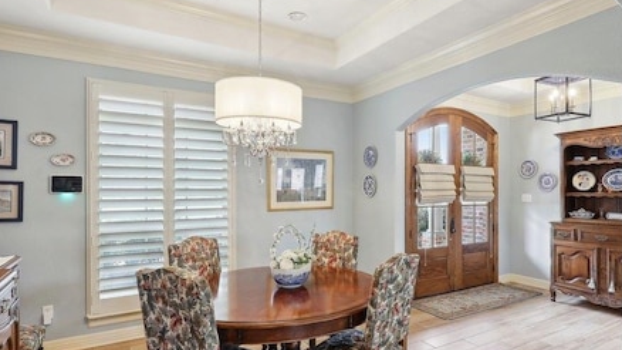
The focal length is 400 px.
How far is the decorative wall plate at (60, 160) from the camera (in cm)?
336.9
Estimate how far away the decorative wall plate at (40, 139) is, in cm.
329.7
